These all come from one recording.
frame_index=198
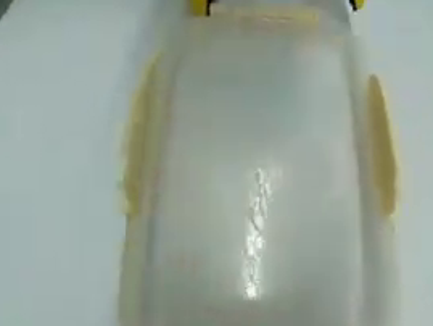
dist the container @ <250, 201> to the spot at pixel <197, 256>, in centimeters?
Around 3.2 cm.
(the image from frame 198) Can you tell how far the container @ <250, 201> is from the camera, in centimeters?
Around 14.2 cm.
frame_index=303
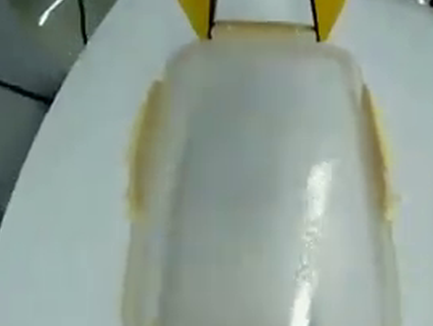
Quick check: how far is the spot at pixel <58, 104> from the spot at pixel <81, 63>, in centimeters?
Around 5.9 cm.
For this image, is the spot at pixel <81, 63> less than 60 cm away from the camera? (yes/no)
Yes.
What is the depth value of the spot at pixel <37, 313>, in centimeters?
Around 21.8 cm.
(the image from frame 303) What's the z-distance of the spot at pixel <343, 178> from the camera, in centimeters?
Around 19.6 cm.
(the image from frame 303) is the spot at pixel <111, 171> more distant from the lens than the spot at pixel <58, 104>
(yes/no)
No.
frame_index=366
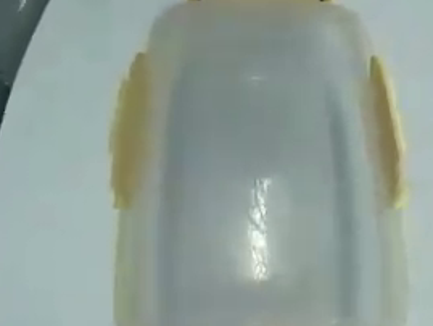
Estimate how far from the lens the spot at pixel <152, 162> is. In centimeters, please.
Around 20.2 cm.
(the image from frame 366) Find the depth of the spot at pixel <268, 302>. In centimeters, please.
Around 16.9 cm.
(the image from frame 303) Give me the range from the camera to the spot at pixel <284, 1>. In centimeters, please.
Around 41.3 cm.
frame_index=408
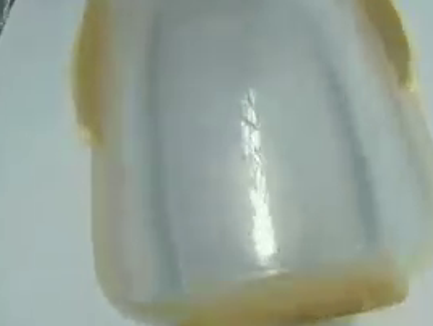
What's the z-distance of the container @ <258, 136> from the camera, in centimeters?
Around 17.7 cm.
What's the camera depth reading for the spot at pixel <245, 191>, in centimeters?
Around 16.7 cm.
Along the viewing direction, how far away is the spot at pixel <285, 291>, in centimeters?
Around 14.6 cm.
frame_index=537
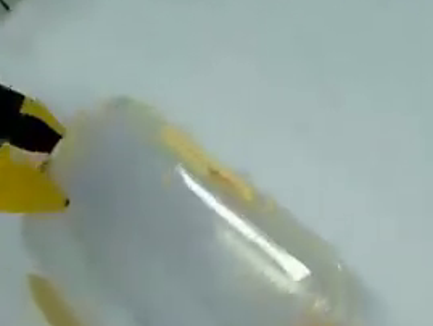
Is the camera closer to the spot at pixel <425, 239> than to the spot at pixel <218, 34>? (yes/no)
Yes.
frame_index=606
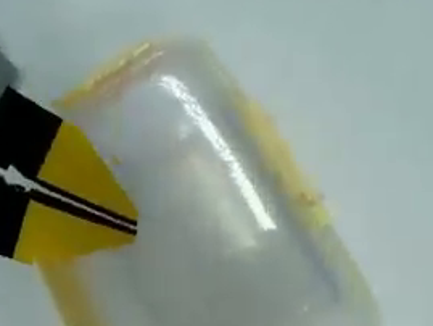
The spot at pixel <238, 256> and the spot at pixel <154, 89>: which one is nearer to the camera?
The spot at pixel <238, 256>.
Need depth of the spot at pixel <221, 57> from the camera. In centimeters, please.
Around 23.8 cm.
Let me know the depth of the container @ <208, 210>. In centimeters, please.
Around 20.9 cm.
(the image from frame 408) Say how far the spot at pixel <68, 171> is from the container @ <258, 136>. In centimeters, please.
Around 11.0 cm.
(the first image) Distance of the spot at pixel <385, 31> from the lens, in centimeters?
Around 18.9 cm.
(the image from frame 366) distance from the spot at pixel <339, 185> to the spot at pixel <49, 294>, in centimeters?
Around 19.2 cm.
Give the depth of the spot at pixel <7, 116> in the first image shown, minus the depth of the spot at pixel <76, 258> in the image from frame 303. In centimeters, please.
-6.4 cm.
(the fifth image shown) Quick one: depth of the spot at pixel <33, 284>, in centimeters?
Around 25.5 cm.
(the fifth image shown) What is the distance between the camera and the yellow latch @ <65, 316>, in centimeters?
Around 23.2 cm.
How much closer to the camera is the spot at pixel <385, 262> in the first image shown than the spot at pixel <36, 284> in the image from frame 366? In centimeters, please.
6.4 cm.
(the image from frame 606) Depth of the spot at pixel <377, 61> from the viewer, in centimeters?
Around 21.9 cm.
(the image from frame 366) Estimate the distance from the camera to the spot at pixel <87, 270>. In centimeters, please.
Around 19.1 cm.
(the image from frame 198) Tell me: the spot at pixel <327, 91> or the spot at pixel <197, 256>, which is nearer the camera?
The spot at pixel <197, 256>.
